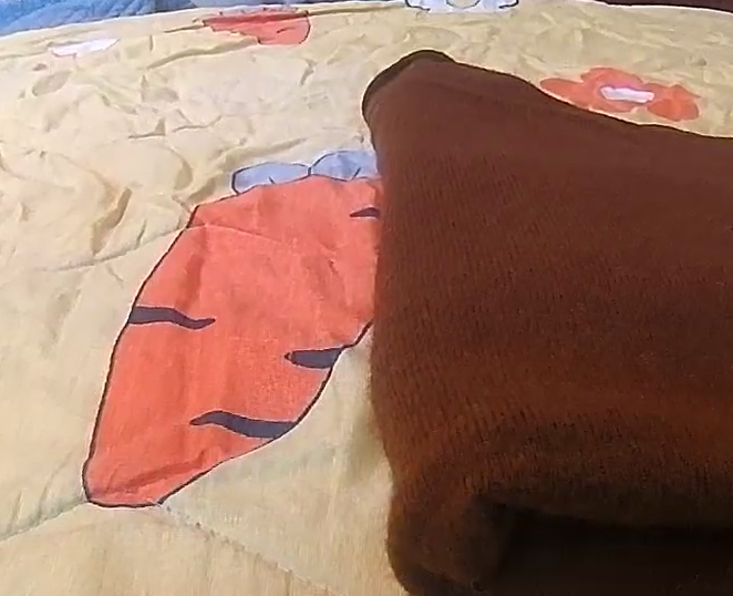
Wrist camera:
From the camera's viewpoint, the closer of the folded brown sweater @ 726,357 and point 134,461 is the folded brown sweater @ 726,357.
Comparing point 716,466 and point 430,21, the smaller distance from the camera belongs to point 716,466.
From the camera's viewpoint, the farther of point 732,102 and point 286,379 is point 732,102.
